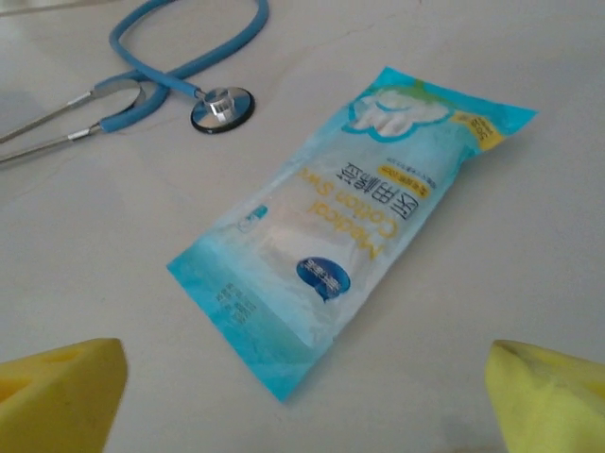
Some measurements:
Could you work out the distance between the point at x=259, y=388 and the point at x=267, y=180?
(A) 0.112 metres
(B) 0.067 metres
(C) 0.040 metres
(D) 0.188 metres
A
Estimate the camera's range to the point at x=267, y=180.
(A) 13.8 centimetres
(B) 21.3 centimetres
B
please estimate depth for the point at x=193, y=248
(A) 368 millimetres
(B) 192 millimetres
B
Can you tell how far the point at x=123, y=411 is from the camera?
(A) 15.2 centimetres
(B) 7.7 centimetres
A
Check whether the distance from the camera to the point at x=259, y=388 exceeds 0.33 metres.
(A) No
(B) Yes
A
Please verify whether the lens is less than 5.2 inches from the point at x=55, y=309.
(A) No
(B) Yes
A
